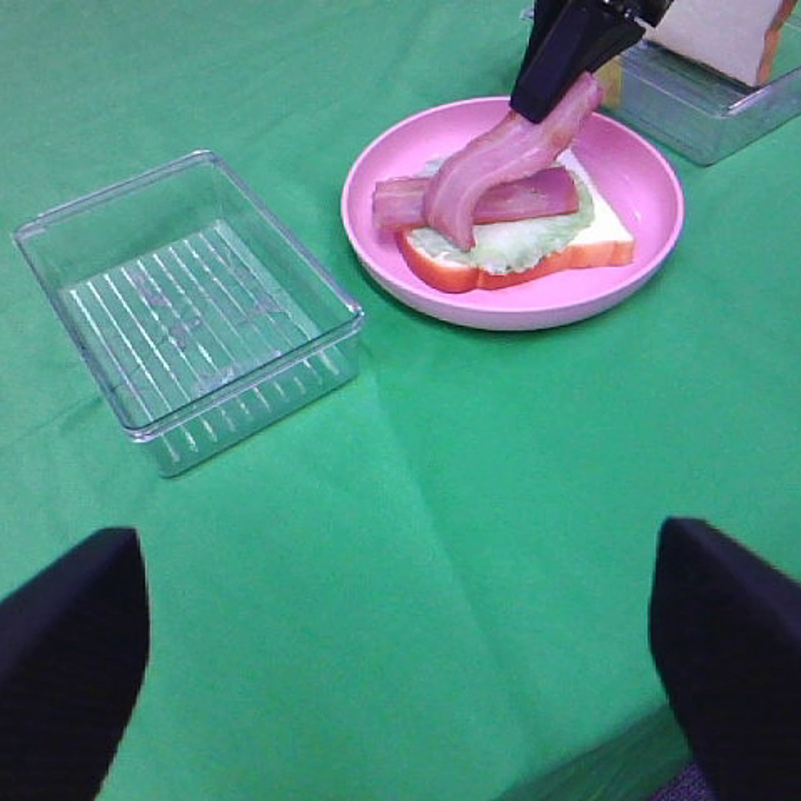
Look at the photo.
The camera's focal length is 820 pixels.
1. Please tell me the depth of the white bread slice at (519, 251) as seen from the camera. (Unit: centimetres)
Close to 49.0cm.
2. gripper has to go right for the bacon at (519, 146)? Return a boolean.
True
3. Project the fingertip-to-bacon at (519, 146) vector onto the approach axis: how long is it in centimetres?
About 37.5cm along the axis.
